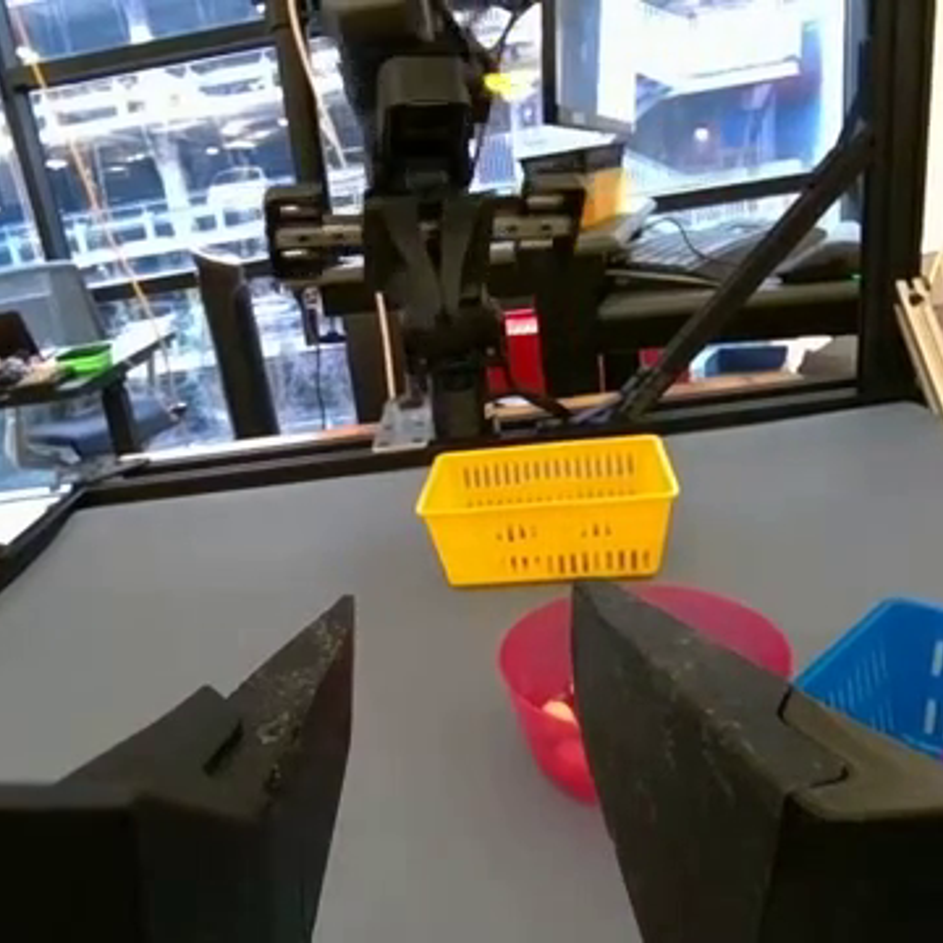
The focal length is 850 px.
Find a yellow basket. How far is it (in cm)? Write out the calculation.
Position in the image: (540, 512)
Edge pixels: (426, 523), (672, 503)
Span in pixels = √((672 - 426)² + (523 - 503)²) = 247 px
Physical span ≈ 14.4 cm
Depth = focal length · physical span / span in pixels = 850 · 14.4 / 247 = 49.6 cm
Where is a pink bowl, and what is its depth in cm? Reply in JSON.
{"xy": [535, 653], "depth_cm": 40.4}
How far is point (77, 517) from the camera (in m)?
0.797
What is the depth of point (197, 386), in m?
3.388
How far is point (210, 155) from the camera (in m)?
3.420
